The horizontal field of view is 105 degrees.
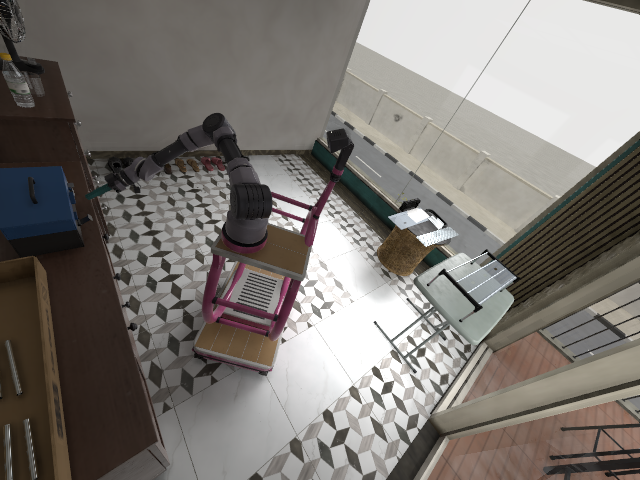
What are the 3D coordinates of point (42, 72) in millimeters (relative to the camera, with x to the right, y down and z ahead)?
(-1645, -993, 1463)

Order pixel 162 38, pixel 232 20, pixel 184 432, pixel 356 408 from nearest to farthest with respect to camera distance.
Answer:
pixel 184 432 → pixel 356 408 → pixel 162 38 → pixel 232 20

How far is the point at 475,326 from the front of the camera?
4.837 ft

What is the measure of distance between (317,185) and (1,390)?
10.510 ft

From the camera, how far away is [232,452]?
1.30 m

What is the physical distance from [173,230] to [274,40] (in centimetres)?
226.5

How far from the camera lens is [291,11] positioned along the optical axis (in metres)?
2.56

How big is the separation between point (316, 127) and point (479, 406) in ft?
12.35

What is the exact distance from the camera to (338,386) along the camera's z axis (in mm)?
1704

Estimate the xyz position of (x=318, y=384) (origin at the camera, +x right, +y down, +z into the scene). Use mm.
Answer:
(-10, 978, 1671)

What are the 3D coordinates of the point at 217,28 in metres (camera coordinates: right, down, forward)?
(-0.958, -1.976, 2.306)

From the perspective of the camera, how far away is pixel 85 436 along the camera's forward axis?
638mm

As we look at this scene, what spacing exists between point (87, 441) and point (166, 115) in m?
2.82

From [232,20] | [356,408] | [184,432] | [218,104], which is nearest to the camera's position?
[184,432]

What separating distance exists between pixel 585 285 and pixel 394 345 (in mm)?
1425

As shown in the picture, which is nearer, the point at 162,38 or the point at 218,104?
the point at 162,38

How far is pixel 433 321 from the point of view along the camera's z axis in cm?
242.2

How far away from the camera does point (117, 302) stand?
881mm

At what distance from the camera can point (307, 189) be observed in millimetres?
3353

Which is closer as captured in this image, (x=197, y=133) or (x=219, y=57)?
(x=197, y=133)

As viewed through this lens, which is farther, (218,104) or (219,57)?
(218,104)

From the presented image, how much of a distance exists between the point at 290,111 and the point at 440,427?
145.10 inches

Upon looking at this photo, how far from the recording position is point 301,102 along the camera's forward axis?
11.087ft
